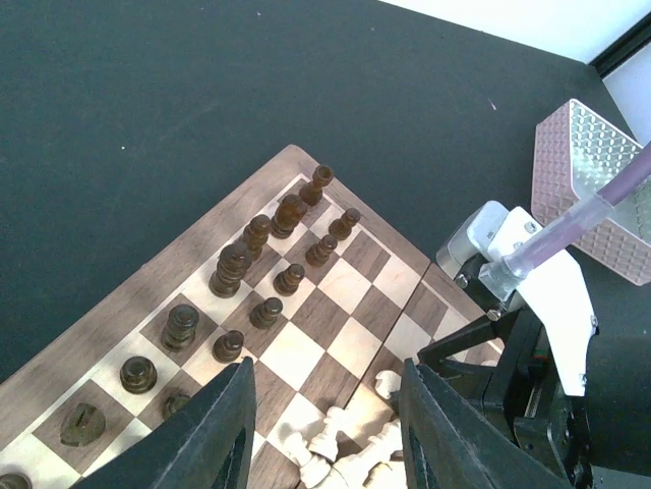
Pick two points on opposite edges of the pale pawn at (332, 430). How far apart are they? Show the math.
Actual span ≈ 2.7 cm
Edge pixels: (320, 455), (343, 409)
Span in pixels = sqrt((343 - 320)^2 + (455 - 409)^2) = 51 px
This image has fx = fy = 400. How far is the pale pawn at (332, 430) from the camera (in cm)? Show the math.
Depth = focal length * actual span / span in pixels = 400 * 2.7 / 51 = 21.2 cm
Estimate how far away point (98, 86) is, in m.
0.290
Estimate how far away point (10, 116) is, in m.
0.256
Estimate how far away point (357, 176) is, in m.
0.354
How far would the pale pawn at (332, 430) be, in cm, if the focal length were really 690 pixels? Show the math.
Depth = focal length * actual span / span in pixels = 690 * 2.7 / 51 = 36.5 cm
